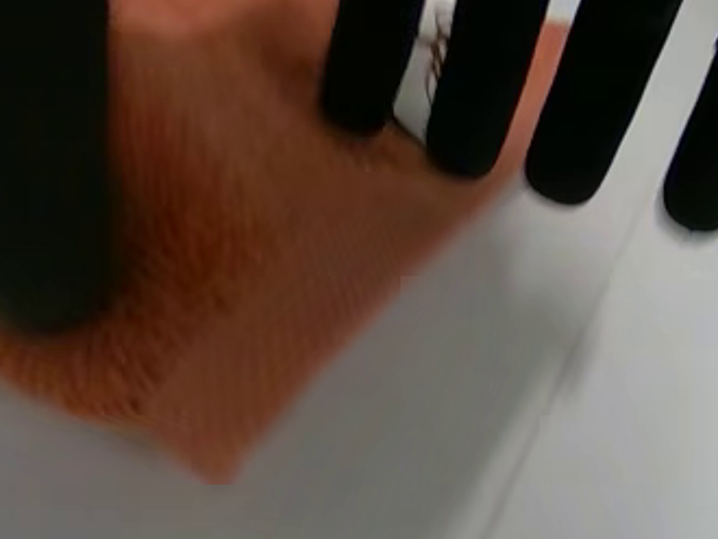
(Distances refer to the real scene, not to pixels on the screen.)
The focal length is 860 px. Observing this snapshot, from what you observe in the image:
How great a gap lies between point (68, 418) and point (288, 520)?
35 mm

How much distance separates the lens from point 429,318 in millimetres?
171

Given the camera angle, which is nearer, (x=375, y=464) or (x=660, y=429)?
(x=375, y=464)

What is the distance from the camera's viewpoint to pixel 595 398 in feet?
0.604

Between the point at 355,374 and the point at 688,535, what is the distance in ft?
0.267

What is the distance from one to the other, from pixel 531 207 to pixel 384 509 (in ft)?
0.334

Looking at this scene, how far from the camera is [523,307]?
190 mm

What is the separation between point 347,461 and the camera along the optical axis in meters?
0.139

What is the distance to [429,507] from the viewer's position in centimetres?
14.2

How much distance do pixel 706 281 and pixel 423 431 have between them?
126 millimetres

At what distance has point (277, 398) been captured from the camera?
0.138 meters

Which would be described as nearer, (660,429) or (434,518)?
(434,518)

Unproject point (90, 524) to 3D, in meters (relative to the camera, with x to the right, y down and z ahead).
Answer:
(-0.035, 0.033, 0.111)

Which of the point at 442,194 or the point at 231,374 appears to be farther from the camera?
the point at 442,194

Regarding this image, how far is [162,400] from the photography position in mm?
126

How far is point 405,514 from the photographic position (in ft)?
0.457

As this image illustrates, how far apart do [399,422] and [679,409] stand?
85mm

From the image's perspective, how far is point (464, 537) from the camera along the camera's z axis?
0.143m

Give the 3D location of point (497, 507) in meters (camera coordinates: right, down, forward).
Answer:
(0.025, 0.043, 0.151)

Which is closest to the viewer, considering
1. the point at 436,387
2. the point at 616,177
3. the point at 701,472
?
the point at 436,387

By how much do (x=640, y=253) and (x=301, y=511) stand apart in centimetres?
14.0

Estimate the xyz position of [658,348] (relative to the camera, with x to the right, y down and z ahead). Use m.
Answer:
(0.074, 0.020, 0.210)

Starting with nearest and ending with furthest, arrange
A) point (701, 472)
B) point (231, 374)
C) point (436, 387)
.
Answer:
point (231, 374) < point (436, 387) < point (701, 472)
